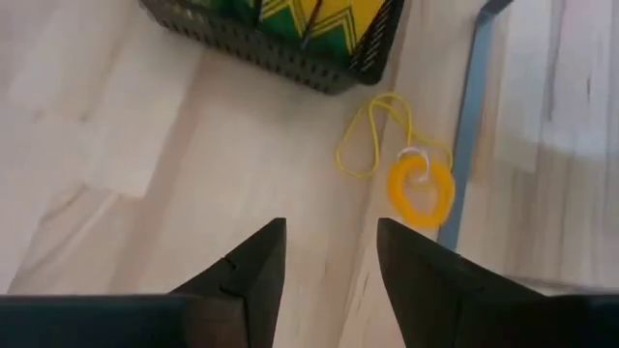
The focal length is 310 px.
* **TCP delta to the black basket seen at 289,53 (inches; use signs: + is right and up and forward):** -0.9, 2.3, 4.0
